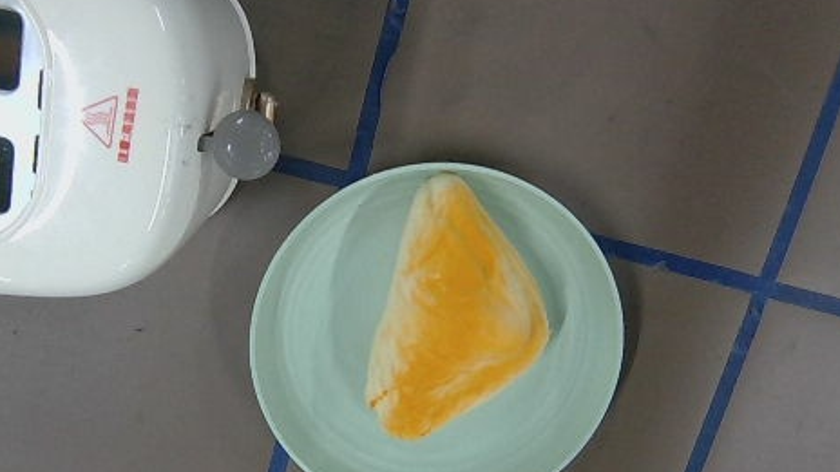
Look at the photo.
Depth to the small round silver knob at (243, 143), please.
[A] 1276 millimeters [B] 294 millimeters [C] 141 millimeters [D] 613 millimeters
B
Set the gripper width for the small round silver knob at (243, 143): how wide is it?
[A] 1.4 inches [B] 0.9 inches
B
